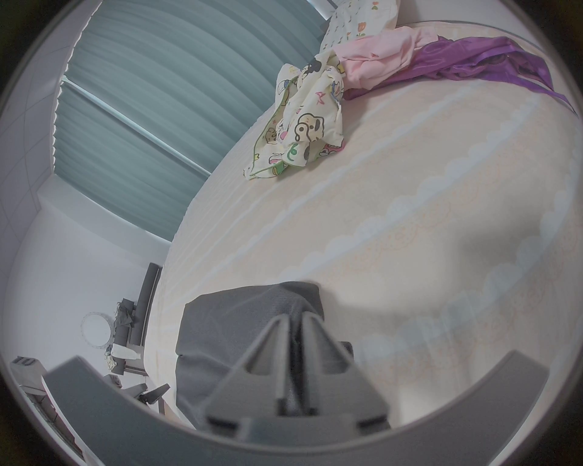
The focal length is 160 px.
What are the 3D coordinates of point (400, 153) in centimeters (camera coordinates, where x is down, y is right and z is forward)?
(-7.4, 10.1, 11.7)

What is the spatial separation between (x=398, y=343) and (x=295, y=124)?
0.208 meters

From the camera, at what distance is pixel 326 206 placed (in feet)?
0.504

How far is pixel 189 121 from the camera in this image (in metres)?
1.083

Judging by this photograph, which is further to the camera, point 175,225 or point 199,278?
point 175,225

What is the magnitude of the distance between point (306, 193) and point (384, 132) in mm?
116

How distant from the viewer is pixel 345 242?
0.123 meters

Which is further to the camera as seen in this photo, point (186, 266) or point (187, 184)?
point (187, 184)

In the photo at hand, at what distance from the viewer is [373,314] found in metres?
0.086

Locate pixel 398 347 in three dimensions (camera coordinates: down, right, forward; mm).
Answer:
(65, 61, 67)

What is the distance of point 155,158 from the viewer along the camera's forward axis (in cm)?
124.2

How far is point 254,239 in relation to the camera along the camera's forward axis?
0.716 ft

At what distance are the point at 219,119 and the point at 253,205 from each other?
141.6 cm

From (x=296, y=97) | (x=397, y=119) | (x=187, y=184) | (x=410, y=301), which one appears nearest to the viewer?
(x=410, y=301)

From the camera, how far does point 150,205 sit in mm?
1653

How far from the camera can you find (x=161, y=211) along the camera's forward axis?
177.3 cm

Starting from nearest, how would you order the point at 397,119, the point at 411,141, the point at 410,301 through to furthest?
1. the point at 410,301
2. the point at 411,141
3. the point at 397,119

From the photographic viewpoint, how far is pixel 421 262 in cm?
7.8

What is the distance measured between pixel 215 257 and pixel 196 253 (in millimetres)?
183

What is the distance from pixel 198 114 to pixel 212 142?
0.298 m

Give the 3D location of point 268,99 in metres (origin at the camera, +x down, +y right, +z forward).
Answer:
(-1.141, -0.187, 1.077)

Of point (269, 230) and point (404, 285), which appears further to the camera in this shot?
point (269, 230)

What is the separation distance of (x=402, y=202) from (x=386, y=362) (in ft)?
0.352
